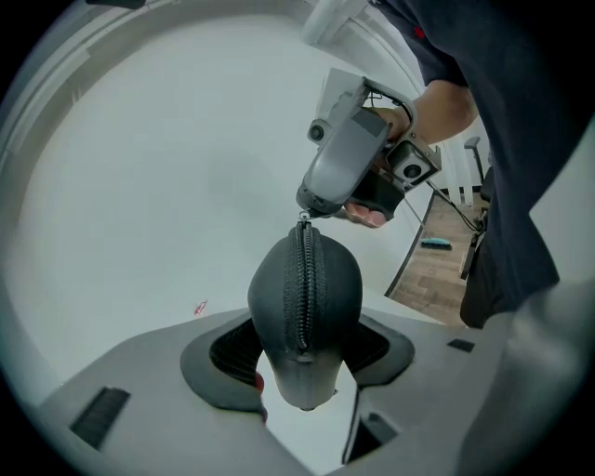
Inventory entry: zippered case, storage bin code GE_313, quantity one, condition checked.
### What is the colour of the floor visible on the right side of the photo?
The floor is brown.

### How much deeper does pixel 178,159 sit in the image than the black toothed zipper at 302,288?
13.5 inches.

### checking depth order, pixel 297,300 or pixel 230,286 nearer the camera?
Pixel 297,300.

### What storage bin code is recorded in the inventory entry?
GE_313

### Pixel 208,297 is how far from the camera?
19.6 inches.

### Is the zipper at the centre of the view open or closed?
The zipper appears to be closed.

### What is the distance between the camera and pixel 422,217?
40.2 inches.

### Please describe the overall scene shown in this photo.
The photo is a wide-angle view over a white surface, with a dark, rounded item bearing a zipper in the centre. Beyond it, a person in dark clothing holds a grey handheld device fitted with cameras. A wood-look floor is visible on the right.

